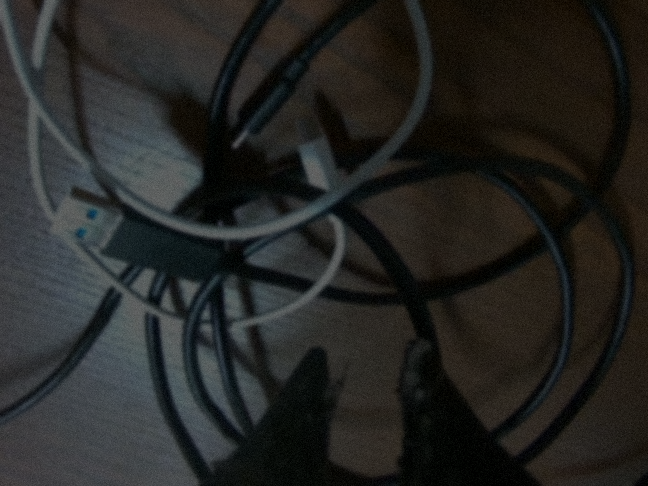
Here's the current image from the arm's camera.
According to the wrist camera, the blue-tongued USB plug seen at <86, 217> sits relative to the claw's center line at 17 mm up.
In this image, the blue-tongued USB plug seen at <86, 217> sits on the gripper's left.
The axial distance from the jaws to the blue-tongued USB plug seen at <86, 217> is 47 mm.
